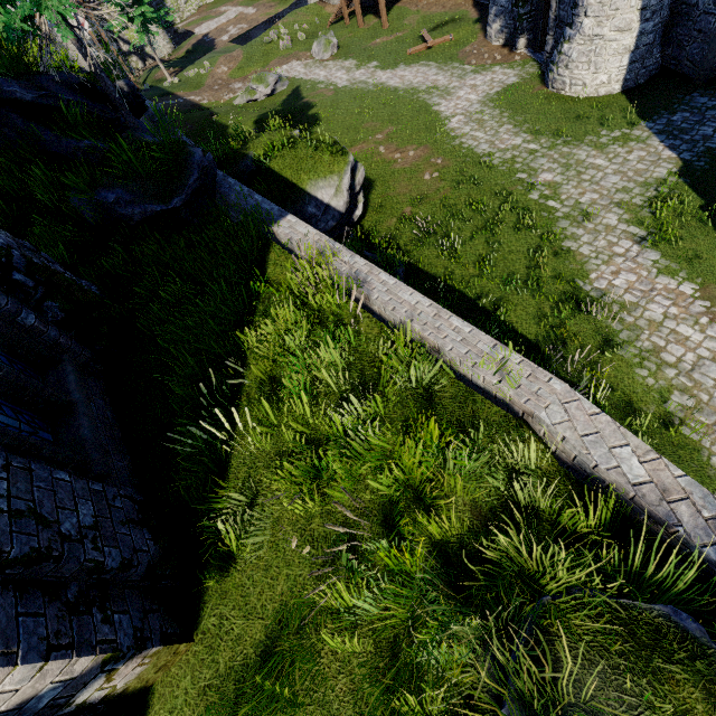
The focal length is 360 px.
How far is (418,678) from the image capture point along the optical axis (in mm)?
2936

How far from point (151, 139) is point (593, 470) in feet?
31.9

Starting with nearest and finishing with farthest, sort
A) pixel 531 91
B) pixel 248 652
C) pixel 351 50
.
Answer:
pixel 248 652 < pixel 531 91 < pixel 351 50

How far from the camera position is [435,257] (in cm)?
1268

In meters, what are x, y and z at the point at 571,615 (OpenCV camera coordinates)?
(1.60, 1.94, 2.69)

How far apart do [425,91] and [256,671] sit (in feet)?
82.5

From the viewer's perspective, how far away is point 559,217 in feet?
40.0

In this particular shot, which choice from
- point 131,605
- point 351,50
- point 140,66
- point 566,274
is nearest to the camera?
point 131,605

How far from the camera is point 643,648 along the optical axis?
245cm

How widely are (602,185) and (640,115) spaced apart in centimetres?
458

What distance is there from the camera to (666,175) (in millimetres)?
11984

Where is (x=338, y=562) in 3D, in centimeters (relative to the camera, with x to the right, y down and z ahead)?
(-20, 204, 357)

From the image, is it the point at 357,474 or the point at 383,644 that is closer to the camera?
the point at 383,644

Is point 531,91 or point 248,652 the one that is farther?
point 531,91

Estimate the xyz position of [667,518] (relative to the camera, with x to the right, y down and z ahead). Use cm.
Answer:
(271, 141, 314)

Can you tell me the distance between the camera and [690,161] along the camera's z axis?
1202 cm

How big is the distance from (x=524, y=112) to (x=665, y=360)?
539 inches

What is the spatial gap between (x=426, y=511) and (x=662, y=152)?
1609 cm

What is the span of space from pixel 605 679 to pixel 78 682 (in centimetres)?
368

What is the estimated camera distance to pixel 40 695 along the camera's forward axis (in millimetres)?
2371

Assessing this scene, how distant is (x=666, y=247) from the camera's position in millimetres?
10422

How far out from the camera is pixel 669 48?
15086mm

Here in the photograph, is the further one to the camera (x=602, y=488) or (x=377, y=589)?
(x=602, y=488)
